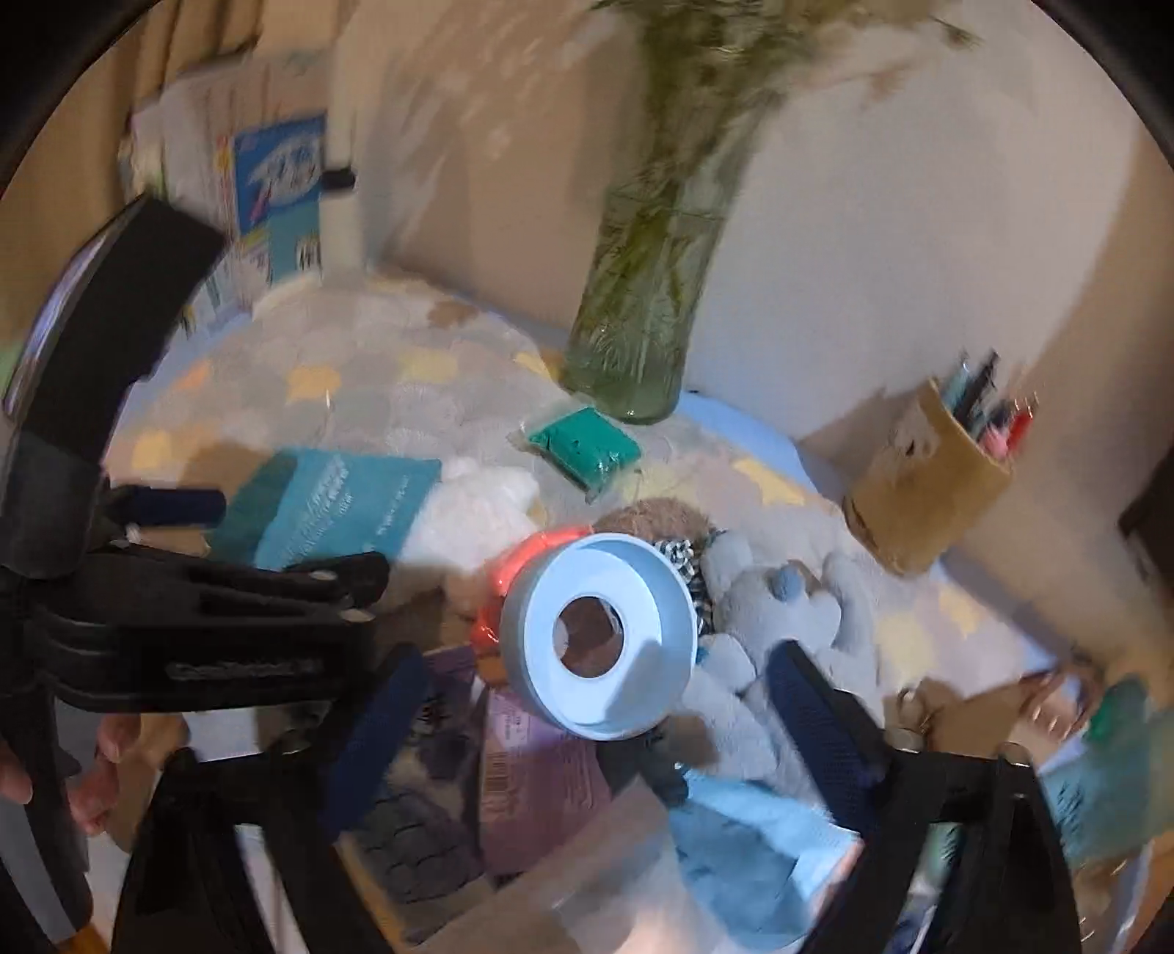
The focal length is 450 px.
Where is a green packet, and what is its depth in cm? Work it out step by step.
Pixel: (582, 439)
Edge pixels: (561, 471), (608, 420)
Span in the image = sqrt((608 - 561)^2 + (471 - 420)^2) = 69 px
Real span: about 4.2 cm
Depth = focal length * real span / span in the image = 450 * 4.2 / 69 = 27.4 cm
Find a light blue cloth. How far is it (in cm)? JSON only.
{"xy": [748, 859], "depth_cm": 13.5}
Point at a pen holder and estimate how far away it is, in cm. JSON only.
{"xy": [932, 483], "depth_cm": 22.5}
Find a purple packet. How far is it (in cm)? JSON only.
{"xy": [543, 792], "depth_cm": 12.2}
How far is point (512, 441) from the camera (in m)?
0.278
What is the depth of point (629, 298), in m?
0.274
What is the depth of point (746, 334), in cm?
31.3
